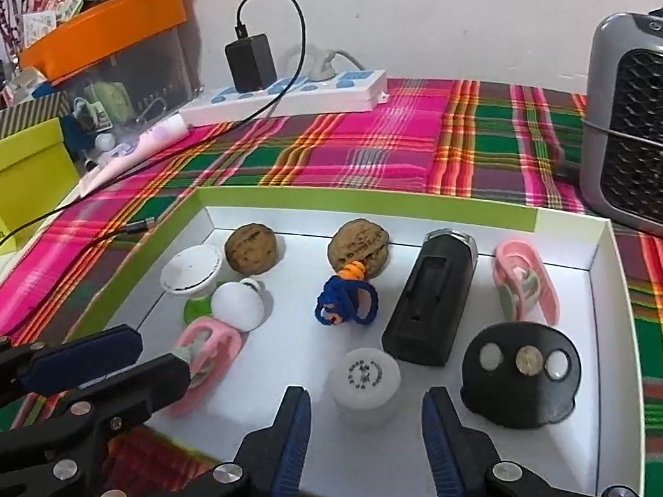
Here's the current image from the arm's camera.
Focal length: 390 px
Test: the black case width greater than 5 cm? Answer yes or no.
No
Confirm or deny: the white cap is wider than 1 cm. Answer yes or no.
Yes
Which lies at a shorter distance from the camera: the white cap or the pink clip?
It looks like the white cap is nearer.
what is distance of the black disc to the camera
Depth: 13.0 cm.
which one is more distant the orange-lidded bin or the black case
The orange-lidded bin lies farther out.
